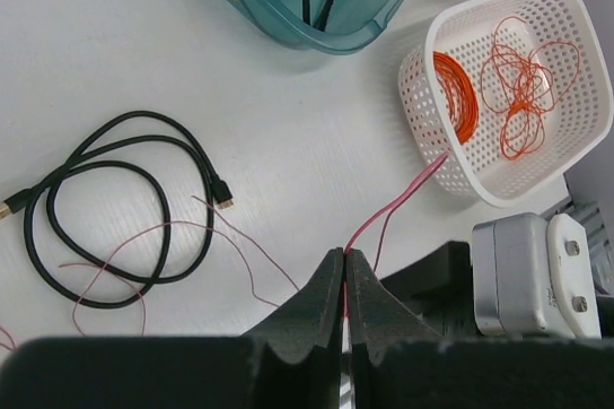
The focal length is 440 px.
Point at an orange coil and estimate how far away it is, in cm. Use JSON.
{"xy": [463, 104], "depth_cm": 60.5}
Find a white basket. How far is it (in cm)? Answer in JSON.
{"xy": [561, 2], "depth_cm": 64.3}
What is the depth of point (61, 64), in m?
0.366
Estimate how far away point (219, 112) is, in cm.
43.4
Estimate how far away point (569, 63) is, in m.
0.683
